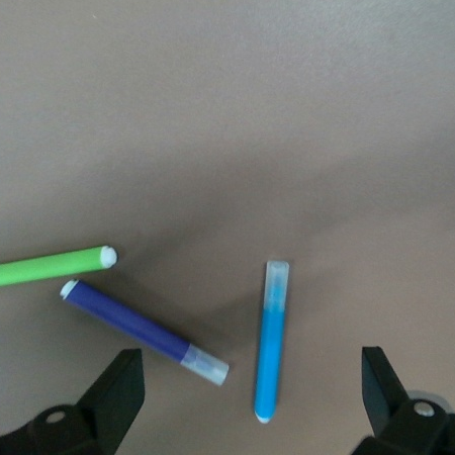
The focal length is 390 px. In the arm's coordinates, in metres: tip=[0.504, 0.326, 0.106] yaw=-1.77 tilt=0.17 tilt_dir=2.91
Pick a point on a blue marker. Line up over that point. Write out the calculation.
Blue marker: at (277, 268)
Where the gripper would land: (262, 252)
Offset right in the image ≈ 0.010 m
Offset up in the image ≈ -0.010 m
Image right, in the arm's axes = (cos(yaw), sin(yaw)) = (cos(-1.77), sin(-1.77)) = (-0.198, -0.980)
Image up, in the arm's axes = (-sin(yaw), cos(yaw)) = (0.980, -0.198)
Move = offset right × image right + offset up × image up = 0.010 × (-0.198, -0.980) + (-0.010) × (0.980, -0.198) = (-0.012, -0.008) m
Goal = tip + move = (0.504, 0.326) + (-0.012, -0.008) = (0.492, 0.318) m
Distance to move = √((-0.012)² + (-0.008)²) = 0.014 m
Lined up before the move (within 0.02 m)? 0.014 < 0.02, so yes
